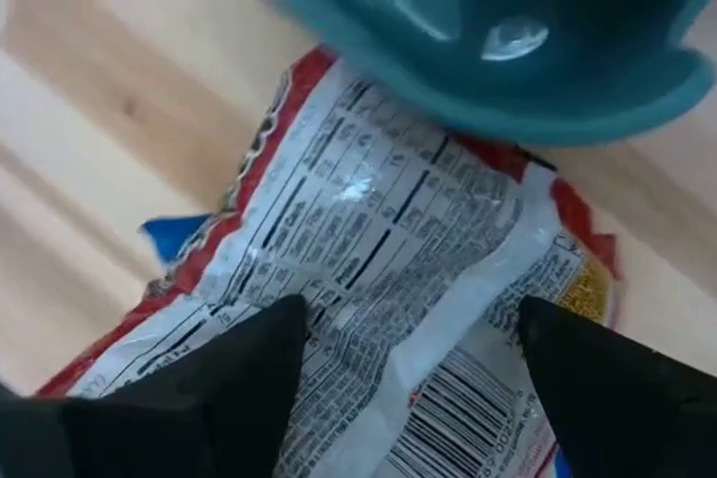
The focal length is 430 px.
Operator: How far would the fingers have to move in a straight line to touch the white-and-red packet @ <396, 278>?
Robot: 1.1 centimetres.
